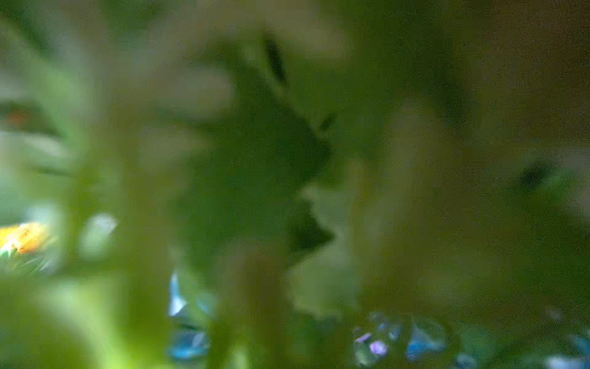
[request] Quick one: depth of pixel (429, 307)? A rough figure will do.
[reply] It's 5 cm away.
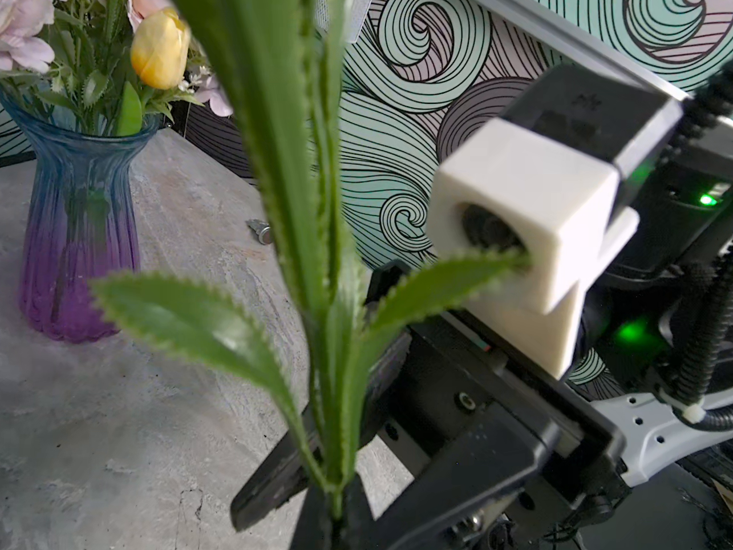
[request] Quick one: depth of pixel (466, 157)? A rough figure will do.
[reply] It's 9 cm away.
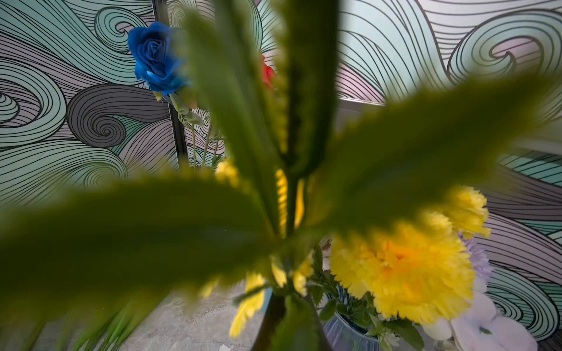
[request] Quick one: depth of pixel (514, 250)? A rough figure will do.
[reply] It's 38 cm away.
